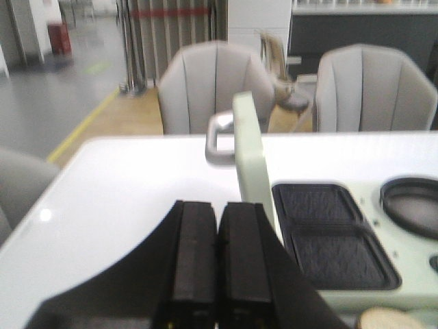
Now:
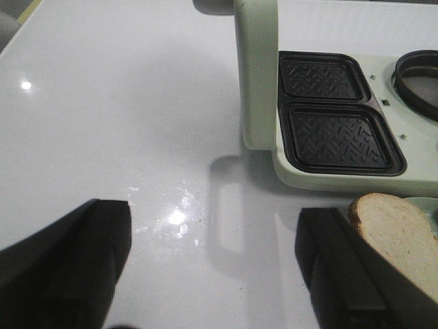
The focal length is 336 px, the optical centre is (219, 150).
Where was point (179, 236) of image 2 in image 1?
out of view
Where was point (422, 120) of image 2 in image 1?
[411, 238]
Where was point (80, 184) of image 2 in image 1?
hidden
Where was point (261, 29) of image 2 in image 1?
[257, 175]
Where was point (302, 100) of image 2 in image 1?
[302, 223]
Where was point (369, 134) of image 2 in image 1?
[365, 252]
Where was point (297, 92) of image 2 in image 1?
[297, 216]
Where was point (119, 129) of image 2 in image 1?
hidden
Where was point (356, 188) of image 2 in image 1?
[360, 305]
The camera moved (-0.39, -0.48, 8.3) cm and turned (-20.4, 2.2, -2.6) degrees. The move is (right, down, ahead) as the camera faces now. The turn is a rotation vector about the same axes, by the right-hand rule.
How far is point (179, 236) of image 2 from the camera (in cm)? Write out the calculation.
In image 1: out of view, so can't triangulate
Estimated depth ~ 37.5 cm
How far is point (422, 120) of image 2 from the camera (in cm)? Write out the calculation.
In image 1: (411, 238)
Lens distortion: small
Without the rotation = (411, 238) rotated by (20.4, -2.2, 2.6) degrees = (387, 124)
Disparity in x = 387 - 422 = -35 px
Pixels from centre = 387 - 219 = 168 px
Depth = (focal length * move right - pixels from centre * move ahead) / disparity = (336 * (-0.39) - 168 * 8.3) / (-35) = (-131.04 - 1394.4) / (-35) = -1525.44 / (-35) = 43.6 cm
